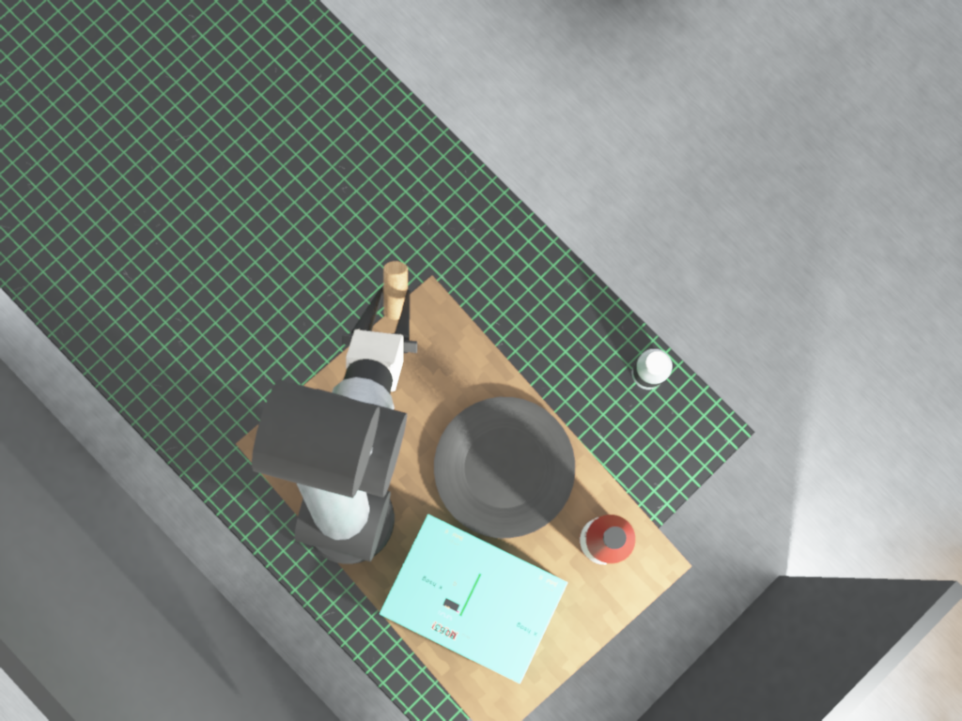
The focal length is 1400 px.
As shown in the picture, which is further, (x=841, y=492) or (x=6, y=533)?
(x=841, y=492)

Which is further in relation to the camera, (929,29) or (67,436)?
(929,29)

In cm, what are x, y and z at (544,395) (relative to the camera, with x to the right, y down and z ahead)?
(9.3, 5.2, 205.8)

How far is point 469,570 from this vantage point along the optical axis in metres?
1.956

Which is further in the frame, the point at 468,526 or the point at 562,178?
the point at 562,178

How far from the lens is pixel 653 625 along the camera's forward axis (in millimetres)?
2903

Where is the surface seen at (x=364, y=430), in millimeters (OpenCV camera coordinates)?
(-116, 70, 1404)

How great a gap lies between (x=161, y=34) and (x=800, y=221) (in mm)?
1491

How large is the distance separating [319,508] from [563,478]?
48.8 centimetres

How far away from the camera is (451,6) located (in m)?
3.097

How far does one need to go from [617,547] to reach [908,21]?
1.779 meters

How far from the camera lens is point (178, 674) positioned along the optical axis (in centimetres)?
203.0

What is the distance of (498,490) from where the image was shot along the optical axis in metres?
2.032

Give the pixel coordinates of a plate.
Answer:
(504, 467)

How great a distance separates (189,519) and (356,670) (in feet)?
1.540

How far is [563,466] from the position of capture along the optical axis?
6.655ft

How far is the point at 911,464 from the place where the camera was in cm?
295.4

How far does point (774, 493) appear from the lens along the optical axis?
2.944 meters
